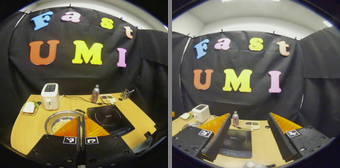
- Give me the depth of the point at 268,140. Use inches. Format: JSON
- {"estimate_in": 17.1}
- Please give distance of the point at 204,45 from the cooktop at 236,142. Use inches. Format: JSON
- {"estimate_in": 52.0}
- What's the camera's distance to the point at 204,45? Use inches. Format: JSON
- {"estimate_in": 30.0}
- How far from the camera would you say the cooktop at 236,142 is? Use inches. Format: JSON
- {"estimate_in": 14.3}
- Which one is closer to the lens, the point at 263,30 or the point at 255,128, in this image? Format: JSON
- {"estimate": "point at 255,128"}
